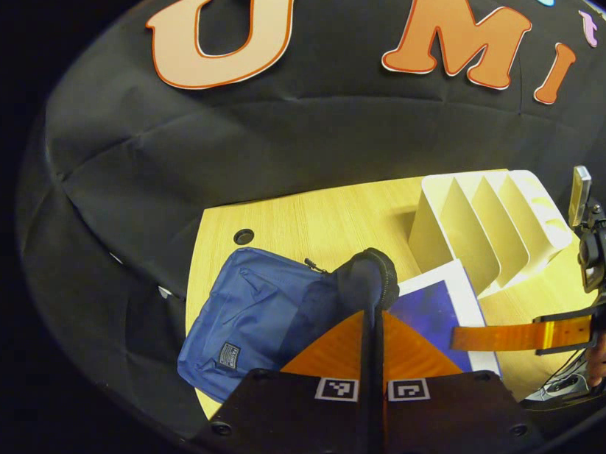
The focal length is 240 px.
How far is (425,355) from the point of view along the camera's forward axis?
80 millimetres

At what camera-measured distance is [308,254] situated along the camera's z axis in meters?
0.651

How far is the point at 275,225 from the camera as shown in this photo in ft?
2.403

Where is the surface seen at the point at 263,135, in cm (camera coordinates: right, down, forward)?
(-10.8, -25.2, 54.1)

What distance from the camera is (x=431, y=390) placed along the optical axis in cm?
5.3

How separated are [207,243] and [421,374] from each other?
76.5 centimetres

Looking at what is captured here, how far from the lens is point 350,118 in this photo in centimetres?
50.3

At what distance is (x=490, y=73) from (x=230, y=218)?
3.053ft

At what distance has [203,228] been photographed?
783mm

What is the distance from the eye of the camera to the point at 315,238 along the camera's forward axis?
679 mm

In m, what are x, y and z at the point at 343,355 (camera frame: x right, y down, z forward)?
(0.014, 0.064, 0.089)

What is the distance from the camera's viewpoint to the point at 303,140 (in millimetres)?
564

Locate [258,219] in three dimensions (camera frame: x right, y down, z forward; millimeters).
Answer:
(-148, -26, 760)

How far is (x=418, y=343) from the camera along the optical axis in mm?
91
